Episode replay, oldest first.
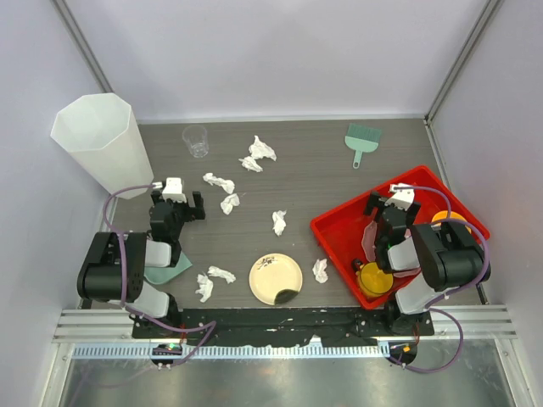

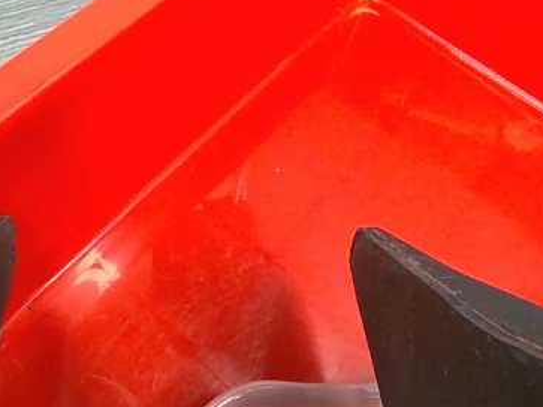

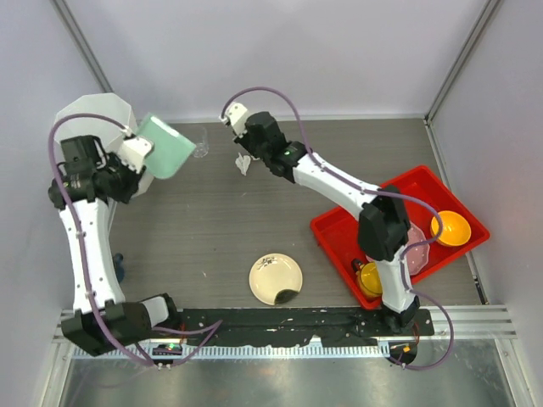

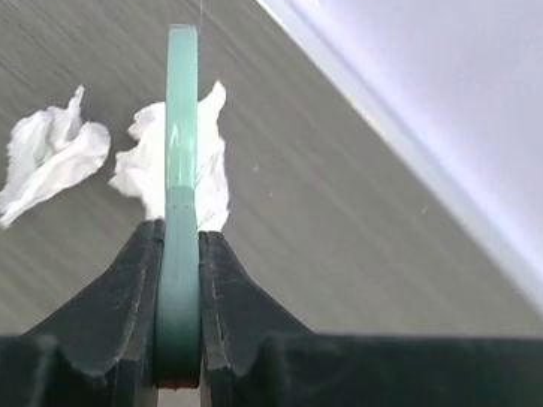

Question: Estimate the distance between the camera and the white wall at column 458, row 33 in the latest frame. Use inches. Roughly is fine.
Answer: Roughly 17in.

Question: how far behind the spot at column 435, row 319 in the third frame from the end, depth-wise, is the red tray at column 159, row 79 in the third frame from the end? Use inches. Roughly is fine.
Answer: 2in farther.

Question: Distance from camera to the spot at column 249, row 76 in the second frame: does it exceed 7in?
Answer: yes

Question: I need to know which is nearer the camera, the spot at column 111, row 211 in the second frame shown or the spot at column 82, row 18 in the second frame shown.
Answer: The spot at column 82, row 18 in the second frame shown, it seems.

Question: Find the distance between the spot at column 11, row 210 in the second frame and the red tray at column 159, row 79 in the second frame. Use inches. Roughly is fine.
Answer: Somewhere around 2in.

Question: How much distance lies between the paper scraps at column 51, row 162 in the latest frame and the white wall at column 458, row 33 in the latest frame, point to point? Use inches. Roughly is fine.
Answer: It's about 12in.

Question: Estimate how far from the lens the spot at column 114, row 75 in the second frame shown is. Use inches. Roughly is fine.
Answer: Looks like 6in.

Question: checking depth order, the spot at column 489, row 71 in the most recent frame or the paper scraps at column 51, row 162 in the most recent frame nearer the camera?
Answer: the paper scraps at column 51, row 162 in the most recent frame

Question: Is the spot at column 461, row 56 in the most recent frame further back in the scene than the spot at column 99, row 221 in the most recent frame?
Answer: yes

